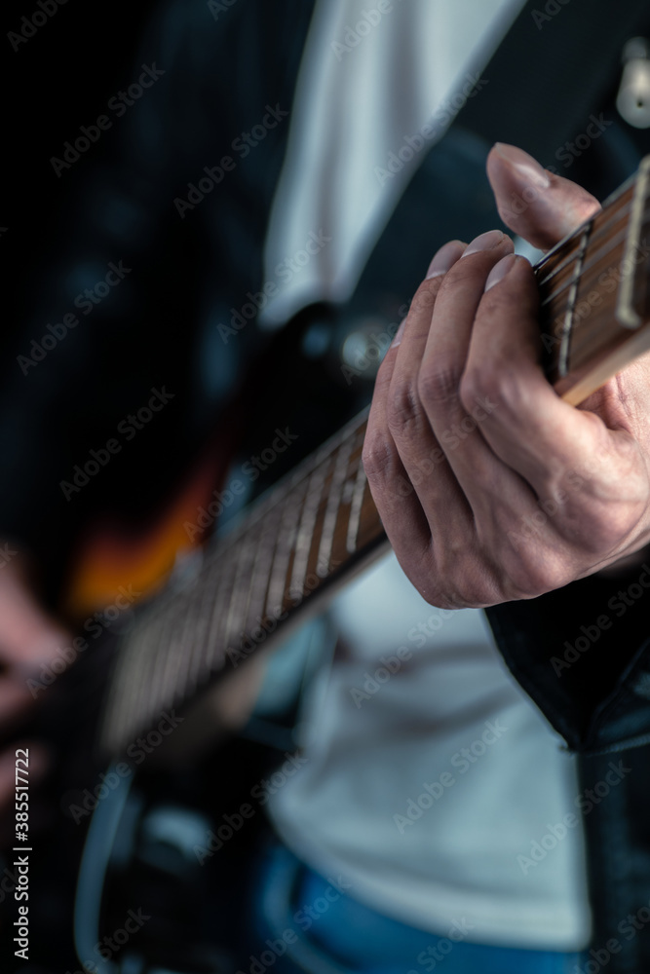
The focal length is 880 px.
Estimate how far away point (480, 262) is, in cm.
26.6
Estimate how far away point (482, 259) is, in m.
0.27
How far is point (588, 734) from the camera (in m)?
0.33
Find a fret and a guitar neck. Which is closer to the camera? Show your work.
Fret: pixel (571, 306), depth ≈ 23.7 cm
Guitar neck: pixel (248, 587), depth ≈ 44.3 cm
Comparison: 23.7 < 44.3
Answer: fret
